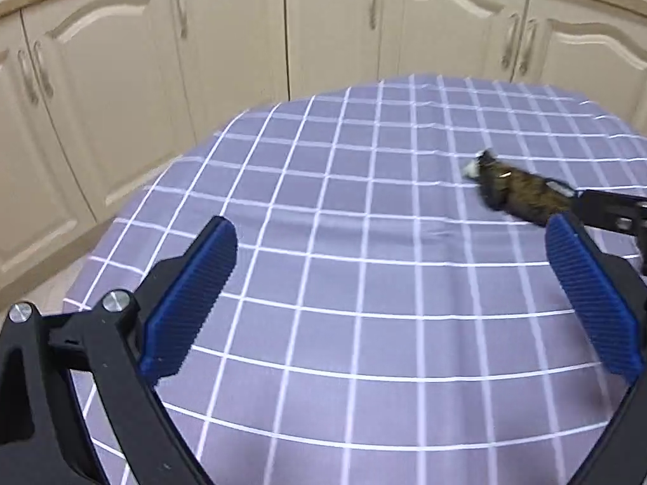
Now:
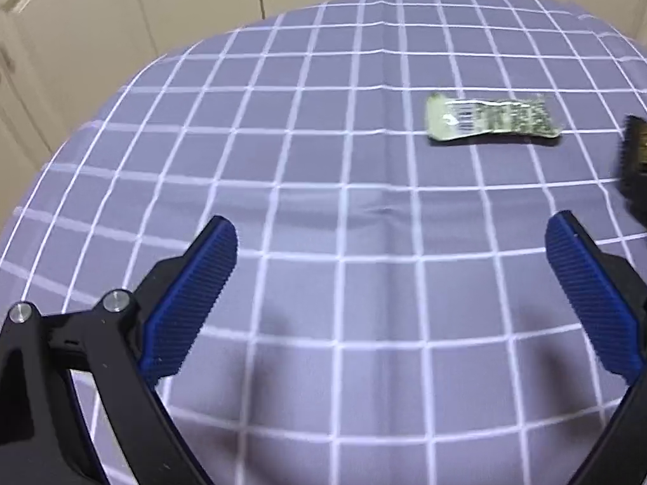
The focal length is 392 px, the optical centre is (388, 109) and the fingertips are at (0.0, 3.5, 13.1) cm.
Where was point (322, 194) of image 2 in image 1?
[401, 221]
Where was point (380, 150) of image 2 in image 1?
[439, 197]
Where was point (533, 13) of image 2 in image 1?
[546, 100]
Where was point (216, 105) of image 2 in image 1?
[305, 157]
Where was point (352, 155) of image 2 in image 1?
[419, 199]
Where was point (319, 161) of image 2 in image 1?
[396, 201]
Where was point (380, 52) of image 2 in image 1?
[431, 126]
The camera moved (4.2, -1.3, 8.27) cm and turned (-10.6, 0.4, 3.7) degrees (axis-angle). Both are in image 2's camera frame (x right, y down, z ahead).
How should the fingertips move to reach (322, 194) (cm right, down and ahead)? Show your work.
Same point in image 1: (401, 221)
Lens distortion: small
Without the rotation = (401, 221) rotated by (10.6, -0.4, -3.7) degrees = (403, 145)
Shift in x = 403 - 322 = 81 px
Pixels from centre = 403 - 388 = 15 px
Depth = (focal length · move right - pixels from centre · move ahead) / shift = (392 · 4.2 - 15 · 8.27) / 81 = (1646.4 - 124.05) / 81 = 1522.35 / 81 = 18.8 cm
Right of the camera ≈ -3.3 cm
Down from the camera ≈ 4.2 cm
Offset = (right, down, depth) - fingertips = (-3.3, 4.2, 18.8) - (0.0, 3.5, 13.1) = (-3.3, 0.7, 5.7) cm
Between the fingers? no
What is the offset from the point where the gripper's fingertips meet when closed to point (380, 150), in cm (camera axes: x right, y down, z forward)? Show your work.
Same point in image 1: (439, 197)
Lens distortion: small
Without the rotation = (439, 197) rotated by (10.6, -0.4, -3.7) degrees = (438, 120)
Shift in x = 438 - 380 = 58 px
Pixels from centre = 438 - 388 = 50 px
Depth = (focal length · move right - pixels from centre · move ahead) / shift = (392 · 4.2 - 50 · 8.27) / 58 = (1646.4 - 413.5) / 58 = 1232.9 / 58 = 21.3 cm
Right of the camera = (x - centre x) · depth / focal length = (380 - 388) · 21.3 / 392 = -0.4 cm
Down from the camera = (y - centre y) · depth / focal length = (150 - 109) · 21.3 / 392 = 2.2 cm
Offset = (right, down, depth) - fingertips = (-0.4, 2.2, 21.3) - (0.0, 3.5, 13.1) = (-0.4, -1.3, 8.2) cm
Between the fingers? no
